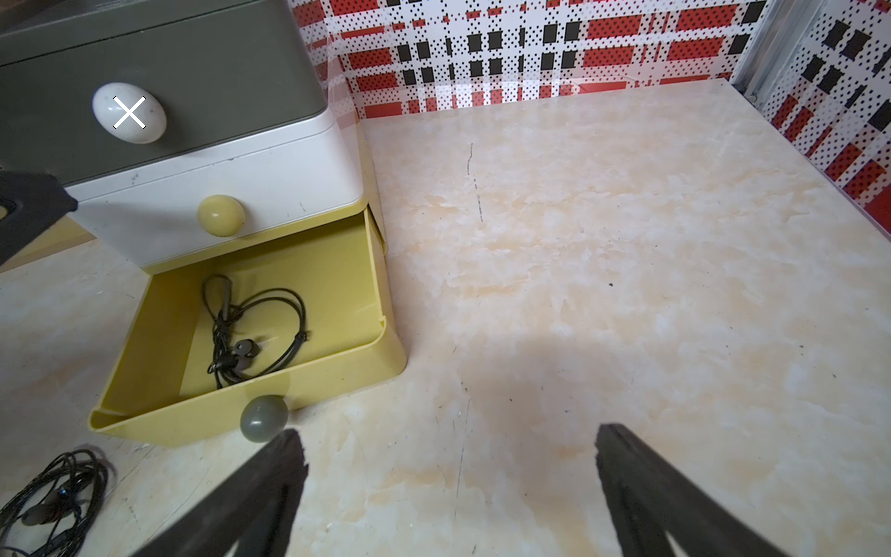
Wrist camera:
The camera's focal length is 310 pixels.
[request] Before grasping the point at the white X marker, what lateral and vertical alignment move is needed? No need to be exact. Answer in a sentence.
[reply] You'd go 17cm left and 9cm up.
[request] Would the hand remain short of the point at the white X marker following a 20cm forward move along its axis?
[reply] No.
